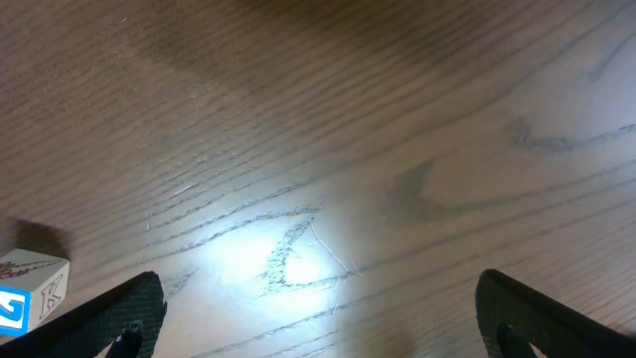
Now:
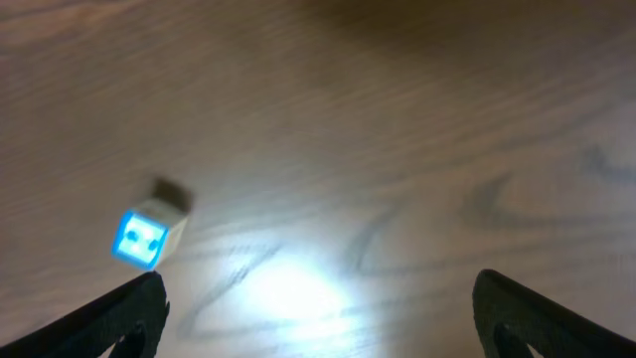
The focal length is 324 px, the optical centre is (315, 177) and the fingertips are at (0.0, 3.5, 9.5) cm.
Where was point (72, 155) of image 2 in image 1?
out of view
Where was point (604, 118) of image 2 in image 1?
[525, 89]
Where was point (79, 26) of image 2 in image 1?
out of view
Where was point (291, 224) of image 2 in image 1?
[197, 245]
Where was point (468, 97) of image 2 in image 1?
[374, 80]
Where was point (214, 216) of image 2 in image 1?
[101, 252]
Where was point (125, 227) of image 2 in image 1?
out of view
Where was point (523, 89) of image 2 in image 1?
[433, 65]
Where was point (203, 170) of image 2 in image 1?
[73, 203]
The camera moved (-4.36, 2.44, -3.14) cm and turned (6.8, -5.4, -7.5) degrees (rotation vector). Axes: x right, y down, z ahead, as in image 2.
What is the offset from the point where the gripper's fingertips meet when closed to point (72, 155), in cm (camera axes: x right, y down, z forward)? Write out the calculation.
Same point in image 1: out of view, so can't triangulate
Depth by eye ~ 22.2 cm
Right of the camera ~ -16.9 cm
Down from the camera ~ -1.5 cm
From the fingertips = (right, down, depth) - fingertips = (-16.9, -1.5, 22.2) - (0.0, 3.5, 9.5) = (-16.9, -5.0, 12.7) cm
Would closing now pinch that exact spot? no
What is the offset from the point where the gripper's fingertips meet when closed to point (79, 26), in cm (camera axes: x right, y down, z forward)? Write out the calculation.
Same point in image 1: out of view, so can't triangulate
Depth by eye ~ 20.5 cm
Right of the camera ~ -15.1 cm
Down from the camera ~ -9.7 cm
From the fingertips = (right, down, depth) - fingertips = (-15.1, -9.7, 20.5) - (0.0, 3.5, 9.5) = (-15.1, -13.2, 11.0) cm
Would closing now pinch that exact spot? no
